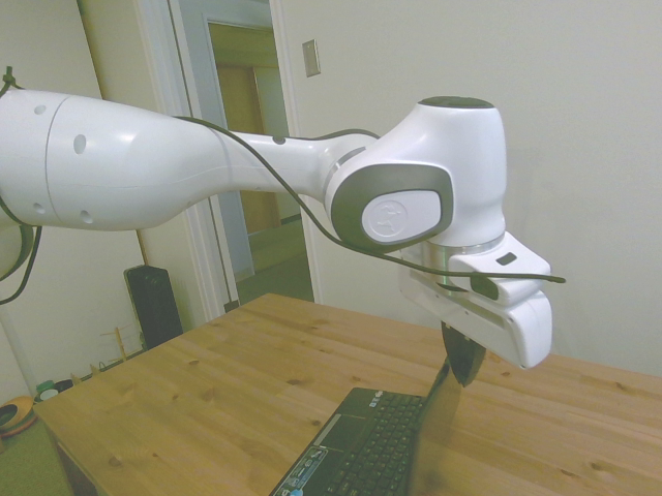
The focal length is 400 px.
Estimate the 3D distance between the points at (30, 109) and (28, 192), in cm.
6.1
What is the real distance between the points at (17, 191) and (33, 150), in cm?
3.4
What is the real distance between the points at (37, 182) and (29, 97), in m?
0.067
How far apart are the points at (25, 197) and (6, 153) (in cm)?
3.3
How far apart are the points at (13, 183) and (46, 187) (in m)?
0.020
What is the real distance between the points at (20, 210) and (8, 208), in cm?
0.8
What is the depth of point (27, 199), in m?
0.298
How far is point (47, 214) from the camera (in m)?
0.310
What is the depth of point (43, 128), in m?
0.288
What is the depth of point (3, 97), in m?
0.296
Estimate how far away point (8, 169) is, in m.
0.286
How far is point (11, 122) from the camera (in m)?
0.286
